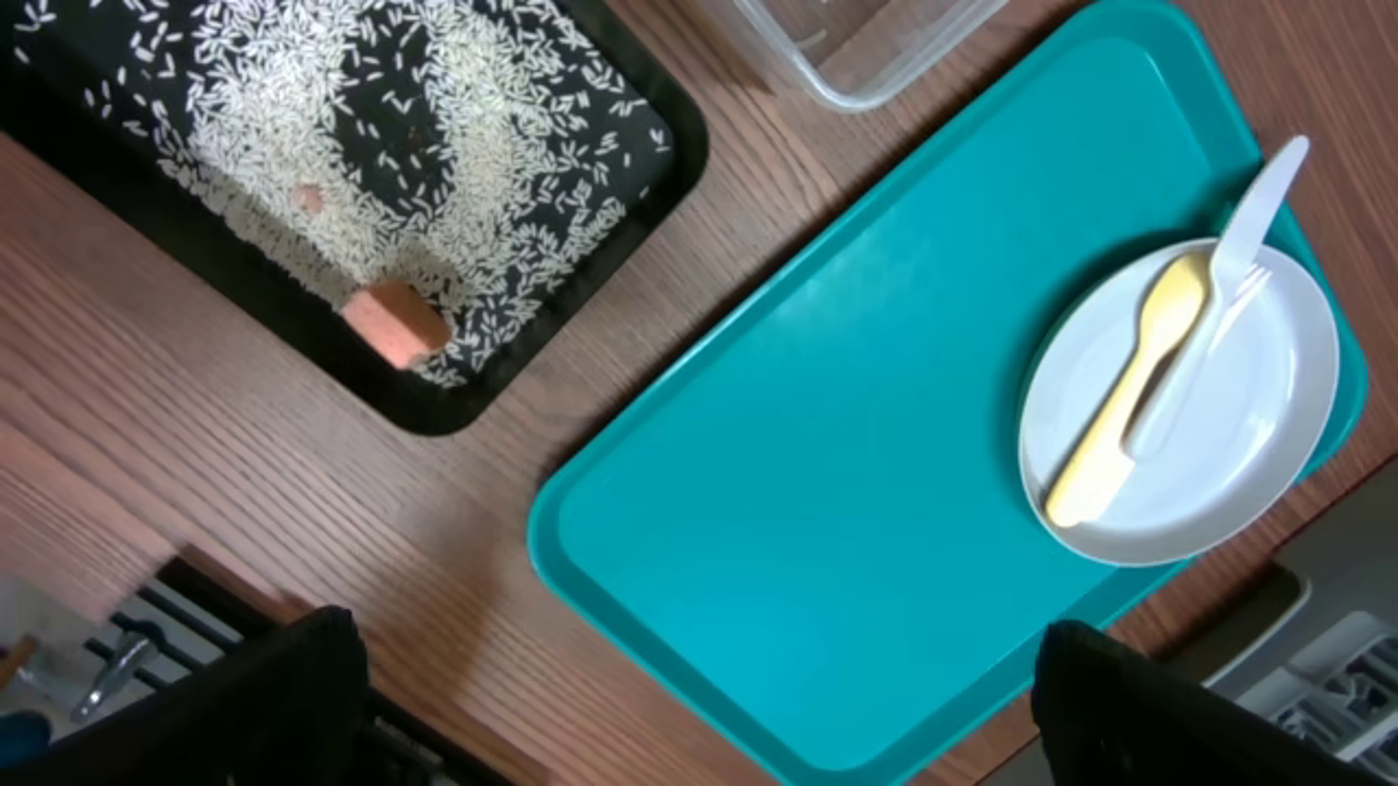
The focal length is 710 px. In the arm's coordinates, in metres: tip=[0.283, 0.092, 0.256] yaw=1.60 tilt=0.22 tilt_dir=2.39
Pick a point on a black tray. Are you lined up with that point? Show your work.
Black tray: at (46, 121)
Spot straight below the gripper: (617, 302)
Gap right in the image: about -0.223 m
Gap up in the image: about 0.079 m
Image right, in the arm's axes = (cos(yaw), sin(yaw)) = (cos(1.60), sin(1.60)) = (-0.029, 1.000)
Image up, in the arm's axes = (-sin(yaw), cos(yaw)) = (-1.000, -0.029)
Move = gap right * image right + gap up * image up = -0.223 * (-0.029, 1.000) + 0.079 * (-1.000, -0.029) = (-0.073, -0.225) m
New position = tip + move = (0.283, 0.092) + (-0.073, -0.225) = (0.210, -0.133) m
Distance to move = sqrt((-0.073)^2 + (-0.225)^2) = 0.237 m
Lined up (within 0.02 m)? 0.237 >= 0.02, so no
